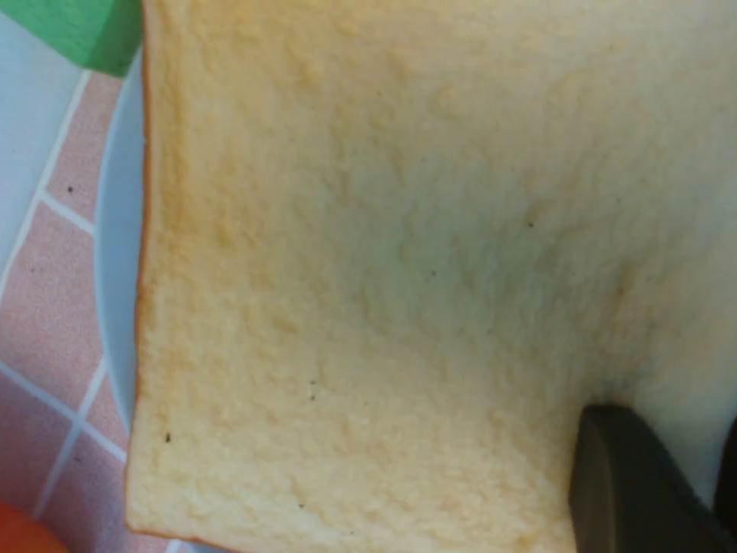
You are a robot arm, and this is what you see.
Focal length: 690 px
The z-distance from the camera to pixel 654,130 is 9.4 cm.
Going straight from pixel 394,28 to pixel 418,497 covers 7.3 cm.
The z-distance from the camera to pixel 348,356 is 11.3 cm.
The distance from the camera to pixel 301,236 comes out to 11.1 cm.
The estimated depth of pixel 394,28 from the camera is 10.1 cm.
In camera coordinates, pixel 606,427 has a depth of 9.8 cm.
